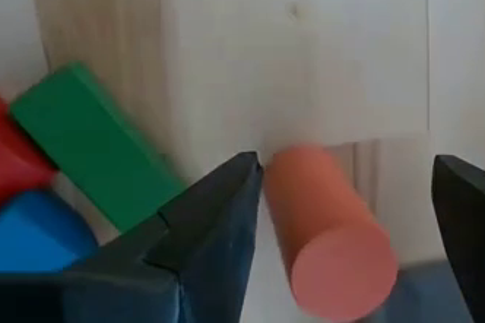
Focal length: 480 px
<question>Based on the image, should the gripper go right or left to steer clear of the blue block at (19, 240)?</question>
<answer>Right</answer>
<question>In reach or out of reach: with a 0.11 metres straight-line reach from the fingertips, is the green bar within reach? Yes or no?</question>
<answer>Yes</answer>
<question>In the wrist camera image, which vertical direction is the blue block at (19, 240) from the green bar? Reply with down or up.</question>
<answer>Down</answer>
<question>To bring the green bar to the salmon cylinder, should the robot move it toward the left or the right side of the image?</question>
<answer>Right</answer>
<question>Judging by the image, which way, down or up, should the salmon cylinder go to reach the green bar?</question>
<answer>Up</answer>
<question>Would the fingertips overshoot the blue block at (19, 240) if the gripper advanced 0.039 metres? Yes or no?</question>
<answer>Yes</answer>
